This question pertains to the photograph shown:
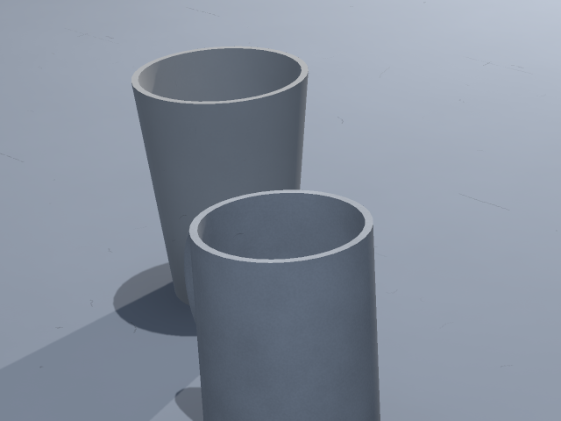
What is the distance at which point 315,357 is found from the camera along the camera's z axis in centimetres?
70.5

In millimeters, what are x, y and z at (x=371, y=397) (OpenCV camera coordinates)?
(34, 70, 730)

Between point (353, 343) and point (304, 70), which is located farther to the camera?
point (304, 70)

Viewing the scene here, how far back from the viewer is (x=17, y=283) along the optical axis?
2.983 feet

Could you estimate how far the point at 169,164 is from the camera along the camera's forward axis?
2.763 ft

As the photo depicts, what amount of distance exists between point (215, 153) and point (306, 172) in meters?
0.19

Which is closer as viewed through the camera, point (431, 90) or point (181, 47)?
point (431, 90)

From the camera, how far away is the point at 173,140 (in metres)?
0.83

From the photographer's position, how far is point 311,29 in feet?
4.10

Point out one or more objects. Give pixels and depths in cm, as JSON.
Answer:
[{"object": "cup", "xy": [218, 133], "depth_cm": 82.6}]

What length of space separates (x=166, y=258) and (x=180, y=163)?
9.9 centimetres

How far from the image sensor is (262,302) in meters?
0.69

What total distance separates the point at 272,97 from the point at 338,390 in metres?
0.16

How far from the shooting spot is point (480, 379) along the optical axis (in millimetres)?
798

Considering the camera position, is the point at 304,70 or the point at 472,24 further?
the point at 472,24

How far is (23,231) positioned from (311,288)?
306 mm

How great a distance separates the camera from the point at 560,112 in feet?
3.55

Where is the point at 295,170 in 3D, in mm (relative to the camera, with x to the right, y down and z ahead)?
(7, -18, 858)
